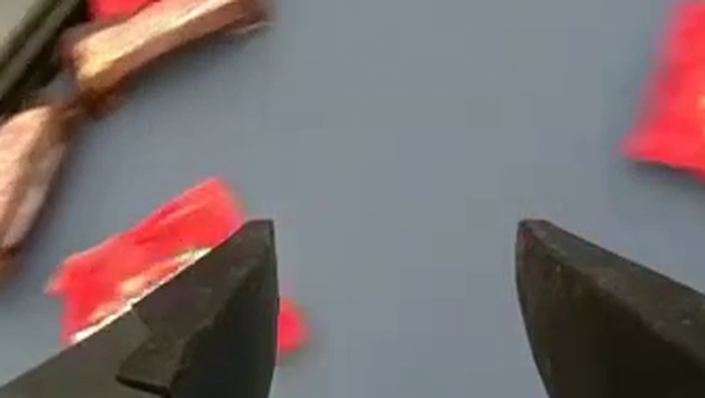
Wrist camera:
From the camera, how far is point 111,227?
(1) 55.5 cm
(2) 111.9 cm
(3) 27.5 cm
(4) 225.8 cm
3
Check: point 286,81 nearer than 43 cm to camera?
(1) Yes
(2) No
1
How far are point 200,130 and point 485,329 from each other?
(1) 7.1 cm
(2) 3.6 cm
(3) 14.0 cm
3
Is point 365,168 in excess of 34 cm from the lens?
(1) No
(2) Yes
1
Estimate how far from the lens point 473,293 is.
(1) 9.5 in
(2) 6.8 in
1
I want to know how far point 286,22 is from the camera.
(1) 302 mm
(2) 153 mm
1
